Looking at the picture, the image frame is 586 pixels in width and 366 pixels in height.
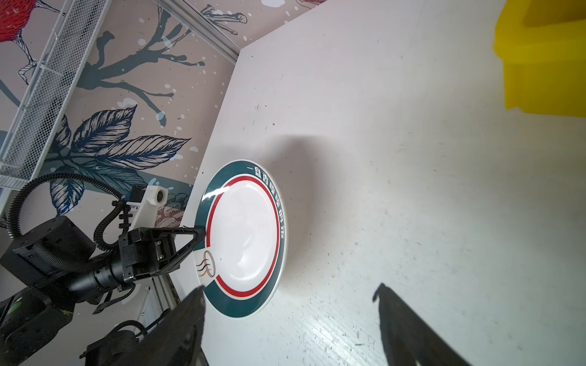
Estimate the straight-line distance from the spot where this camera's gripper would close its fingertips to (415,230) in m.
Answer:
0.172

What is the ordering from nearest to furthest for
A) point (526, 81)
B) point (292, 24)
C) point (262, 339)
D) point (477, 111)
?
point (526, 81)
point (477, 111)
point (262, 339)
point (292, 24)

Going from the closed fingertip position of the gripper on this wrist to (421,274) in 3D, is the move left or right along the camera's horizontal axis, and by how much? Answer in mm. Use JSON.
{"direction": "right", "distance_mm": 125}

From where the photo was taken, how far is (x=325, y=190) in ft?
0.982

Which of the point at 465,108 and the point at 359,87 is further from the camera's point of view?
the point at 359,87

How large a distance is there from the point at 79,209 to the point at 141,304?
0.340 m

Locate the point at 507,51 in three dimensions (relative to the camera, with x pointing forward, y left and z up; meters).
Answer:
(0.122, -0.128, 0.071)

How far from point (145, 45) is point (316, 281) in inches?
28.49

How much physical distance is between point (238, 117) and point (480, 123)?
50.3 cm

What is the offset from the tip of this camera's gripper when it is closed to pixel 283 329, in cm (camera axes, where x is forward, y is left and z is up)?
(19.2, 1.1, -14.5)

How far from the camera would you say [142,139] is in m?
0.612

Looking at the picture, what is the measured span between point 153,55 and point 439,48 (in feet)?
2.304

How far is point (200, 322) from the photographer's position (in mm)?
91

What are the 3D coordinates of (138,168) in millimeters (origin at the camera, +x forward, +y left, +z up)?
(617, 461, 31)

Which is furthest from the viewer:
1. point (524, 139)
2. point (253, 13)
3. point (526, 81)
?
point (253, 13)

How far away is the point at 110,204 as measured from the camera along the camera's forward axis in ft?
1.926

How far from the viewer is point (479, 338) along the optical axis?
16.1cm

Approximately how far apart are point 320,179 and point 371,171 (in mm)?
78

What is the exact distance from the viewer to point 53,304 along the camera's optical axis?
0.279 metres

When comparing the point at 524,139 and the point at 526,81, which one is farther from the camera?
the point at 524,139

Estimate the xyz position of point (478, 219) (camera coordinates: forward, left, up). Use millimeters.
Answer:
(180, -163, -33)

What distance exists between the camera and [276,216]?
0.263 metres

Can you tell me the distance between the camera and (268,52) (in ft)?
1.783

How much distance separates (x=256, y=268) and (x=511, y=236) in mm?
260

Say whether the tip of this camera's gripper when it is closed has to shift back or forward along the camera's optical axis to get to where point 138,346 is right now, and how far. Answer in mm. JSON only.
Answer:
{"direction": "back", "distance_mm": 32}

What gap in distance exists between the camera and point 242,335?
13.19 inches

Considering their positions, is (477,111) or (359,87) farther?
(359,87)
